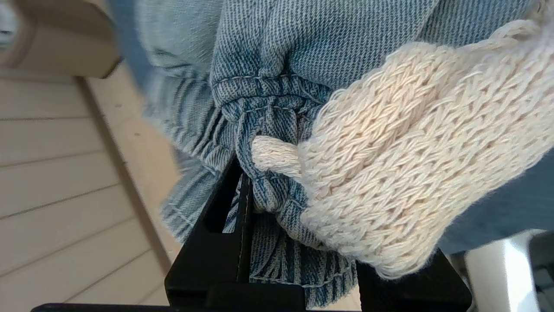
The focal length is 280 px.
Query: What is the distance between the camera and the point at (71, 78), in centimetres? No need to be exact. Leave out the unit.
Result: 110
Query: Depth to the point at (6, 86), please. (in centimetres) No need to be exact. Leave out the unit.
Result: 88
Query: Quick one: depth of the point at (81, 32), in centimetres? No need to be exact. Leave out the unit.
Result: 88
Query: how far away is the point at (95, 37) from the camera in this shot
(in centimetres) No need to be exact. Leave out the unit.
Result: 92
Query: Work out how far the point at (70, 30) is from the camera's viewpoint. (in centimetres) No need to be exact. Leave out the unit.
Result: 85
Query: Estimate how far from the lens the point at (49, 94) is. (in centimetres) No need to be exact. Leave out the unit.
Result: 100
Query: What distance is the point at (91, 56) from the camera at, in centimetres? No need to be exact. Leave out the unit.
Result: 99
